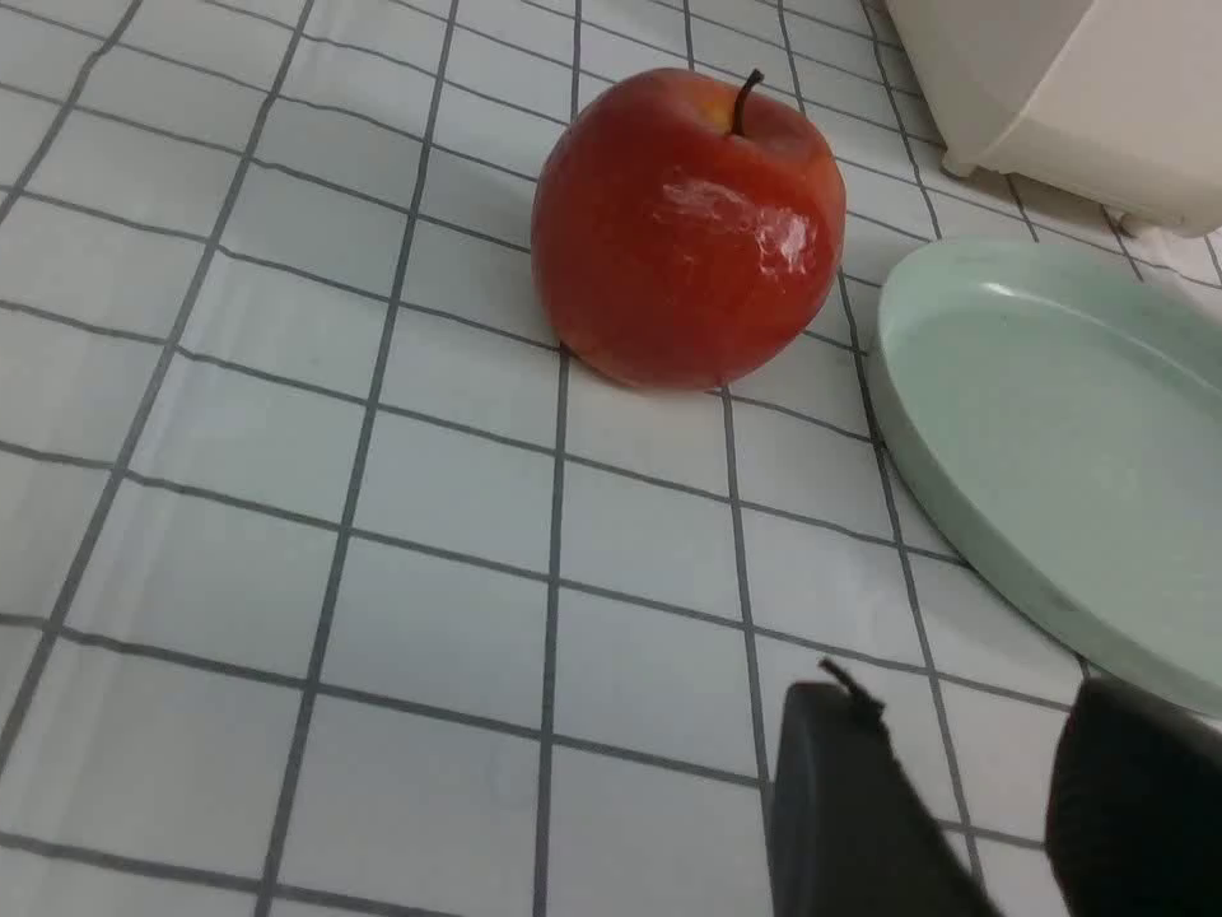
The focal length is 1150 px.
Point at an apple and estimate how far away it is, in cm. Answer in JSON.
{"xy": [689, 229], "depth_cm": 26.2}
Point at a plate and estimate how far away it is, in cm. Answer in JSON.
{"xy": [1095, 470], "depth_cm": 34.5}
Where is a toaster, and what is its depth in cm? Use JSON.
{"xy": [1120, 91], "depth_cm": 40.4}
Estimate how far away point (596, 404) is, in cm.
29.5
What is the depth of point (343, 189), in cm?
32.2
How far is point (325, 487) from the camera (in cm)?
24.9
